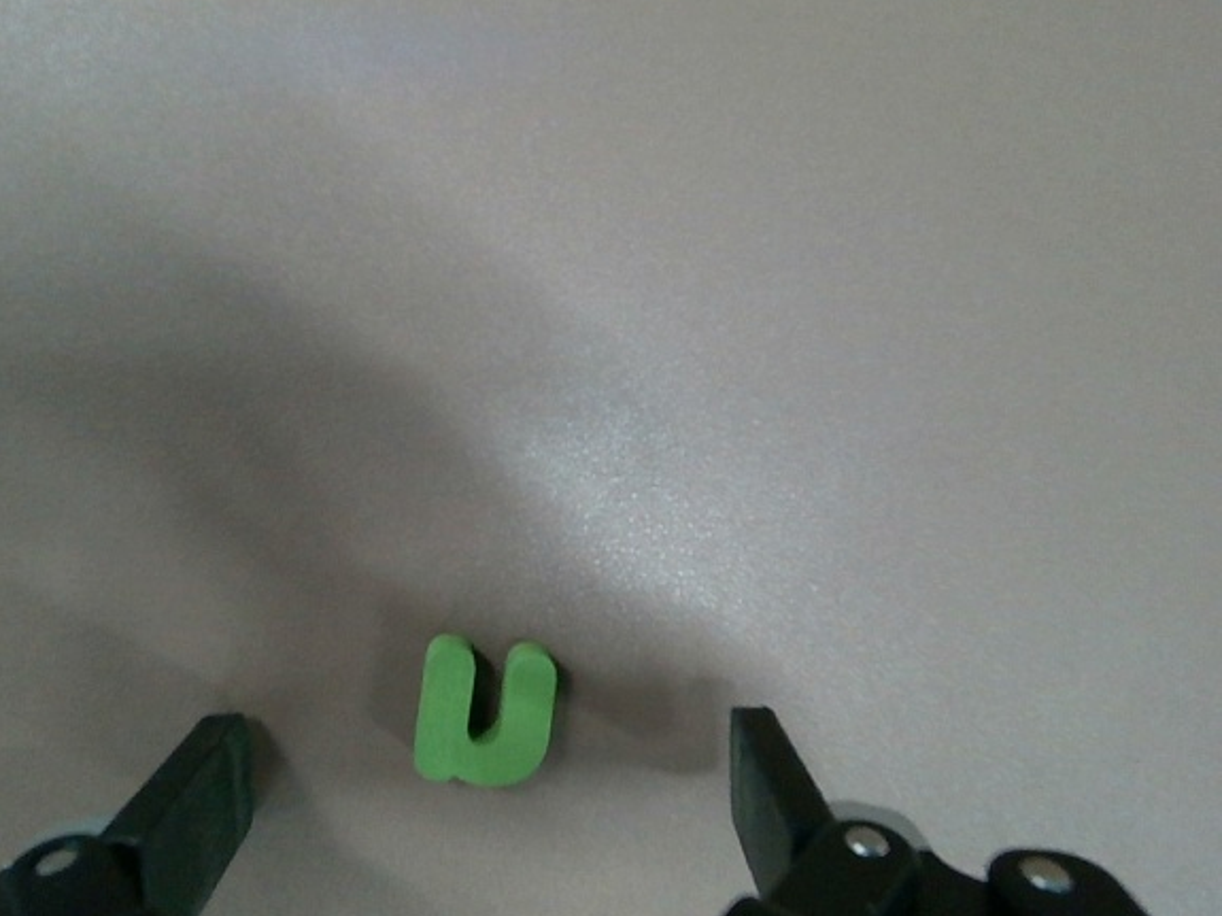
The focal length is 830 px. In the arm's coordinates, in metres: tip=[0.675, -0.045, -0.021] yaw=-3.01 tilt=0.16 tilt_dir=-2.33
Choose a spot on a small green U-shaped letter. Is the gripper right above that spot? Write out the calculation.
Small green U-shaped letter: pixel (506, 753)
Going straight down, the gripper lands at: (492, 725)
Gap right in the picture ≈ 0.000 m
Gap up in the picture ≈ 0.003 m
Picture right, in the arm's axes = (cos(yaw), sin(yaw)) = (cos(-3.01), sin(-3.01)) = (-0.991, -0.131)
Picture up, in the arm's axes = (-sin(yaw), cos(yaw)) = (0.131, -0.991)
Move = gap right × picture right + gap up × picture up = 0.000 × (-0.991, -0.131) + 0.003 × (0.131, -0.991) = (0.000, -0.003) m
Target = tip + move = (0.675, -0.045) + (0.000, -0.003) = (0.675, -0.048) m
Length of the move = √(0.000² + (-0.003)²) = 0.003 m
Lined up (within 0.02 m)? 0.003 < 0.02, so yes
